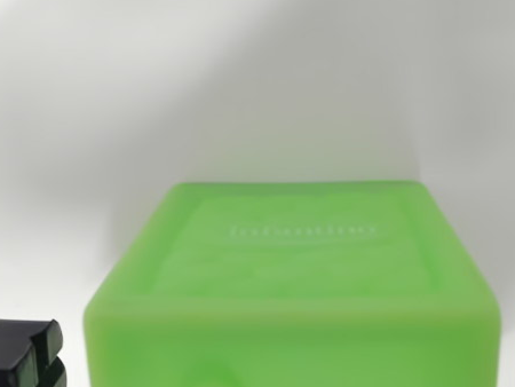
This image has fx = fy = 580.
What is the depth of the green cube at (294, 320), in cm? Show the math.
True size ~ 5.2 cm
Endpoints: (86, 320), (498, 320)
Size in pixels = 498 - 86 = 412 px
Distance from the camera = focal length * true size / size in pixels = 580 * 5.2 / 412 = 7.3 cm
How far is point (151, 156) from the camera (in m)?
0.121
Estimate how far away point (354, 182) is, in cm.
12.3
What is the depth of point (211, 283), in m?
0.080
